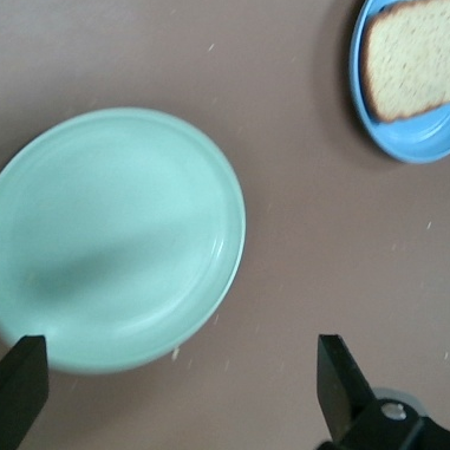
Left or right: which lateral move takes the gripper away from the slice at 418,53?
Left
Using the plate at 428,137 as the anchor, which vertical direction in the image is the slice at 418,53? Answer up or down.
Up
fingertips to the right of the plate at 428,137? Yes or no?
No
